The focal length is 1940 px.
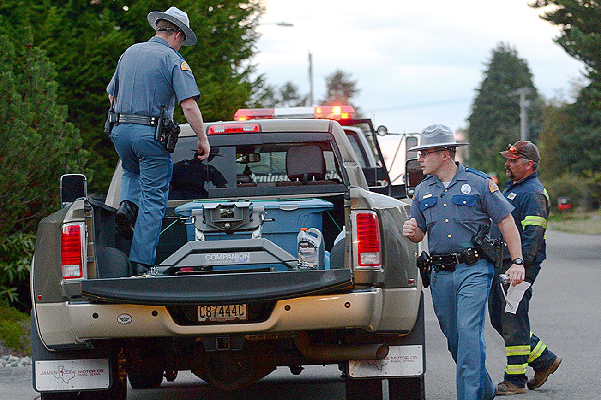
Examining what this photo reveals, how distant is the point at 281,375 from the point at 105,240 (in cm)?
609

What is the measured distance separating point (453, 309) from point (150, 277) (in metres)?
2.17

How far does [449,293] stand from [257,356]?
3.93 feet

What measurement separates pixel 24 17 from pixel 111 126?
13184mm

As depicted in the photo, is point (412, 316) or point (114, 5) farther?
point (114, 5)

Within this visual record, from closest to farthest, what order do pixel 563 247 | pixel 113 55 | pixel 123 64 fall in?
pixel 123 64 < pixel 113 55 < pixel 563 247

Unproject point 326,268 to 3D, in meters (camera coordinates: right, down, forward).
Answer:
(0.15, 0.40, 11.41)

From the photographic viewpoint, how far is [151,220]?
38.4 ft

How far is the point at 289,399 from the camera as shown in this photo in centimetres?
1451

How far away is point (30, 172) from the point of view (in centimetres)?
1878

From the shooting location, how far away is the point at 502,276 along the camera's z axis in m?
12.0

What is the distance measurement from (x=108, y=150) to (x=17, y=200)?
986 centimetres

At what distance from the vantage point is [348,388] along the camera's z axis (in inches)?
475

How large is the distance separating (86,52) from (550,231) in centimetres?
5340

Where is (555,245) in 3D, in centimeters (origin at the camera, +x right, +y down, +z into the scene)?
(730, 130, 5550)

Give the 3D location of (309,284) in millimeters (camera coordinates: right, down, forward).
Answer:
(49, 433, 9953)

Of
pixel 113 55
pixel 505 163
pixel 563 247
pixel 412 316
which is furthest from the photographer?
pixel 563 247

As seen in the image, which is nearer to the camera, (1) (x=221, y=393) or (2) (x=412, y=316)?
(2) (x=412, y=316)

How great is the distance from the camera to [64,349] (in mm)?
10672

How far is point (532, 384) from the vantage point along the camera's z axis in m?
14.7

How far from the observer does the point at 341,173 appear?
13977 millimetres

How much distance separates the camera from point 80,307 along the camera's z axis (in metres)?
10.1
